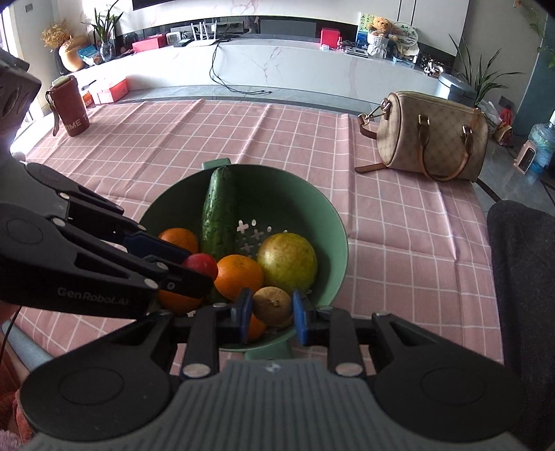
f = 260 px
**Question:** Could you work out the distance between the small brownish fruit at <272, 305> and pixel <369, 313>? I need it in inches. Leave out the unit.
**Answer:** 6.5

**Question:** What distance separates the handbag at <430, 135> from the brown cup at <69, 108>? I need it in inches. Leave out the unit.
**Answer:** 30.5

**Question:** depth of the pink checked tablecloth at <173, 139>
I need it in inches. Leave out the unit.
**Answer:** 17.6

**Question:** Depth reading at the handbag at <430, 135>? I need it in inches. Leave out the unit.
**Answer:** 13.3

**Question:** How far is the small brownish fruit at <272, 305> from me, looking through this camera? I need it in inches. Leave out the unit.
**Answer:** 5.4

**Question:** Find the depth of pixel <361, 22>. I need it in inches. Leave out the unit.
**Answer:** 47.2

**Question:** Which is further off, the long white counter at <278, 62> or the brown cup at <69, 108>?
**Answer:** long white counter

